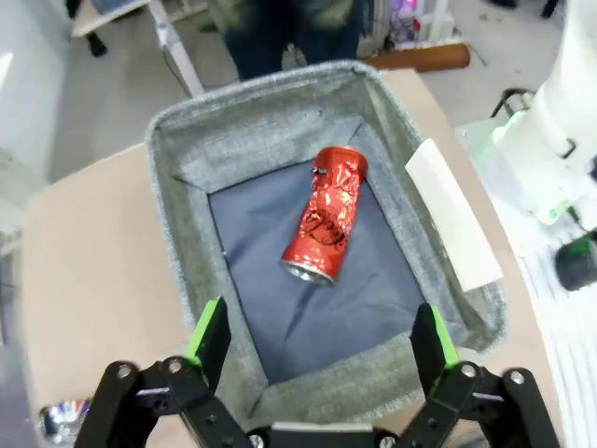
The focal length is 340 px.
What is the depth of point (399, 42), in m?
1.444
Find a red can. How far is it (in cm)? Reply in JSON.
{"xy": [313, 257], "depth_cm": 28.0}
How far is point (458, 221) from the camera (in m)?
0.250
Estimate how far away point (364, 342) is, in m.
0.295
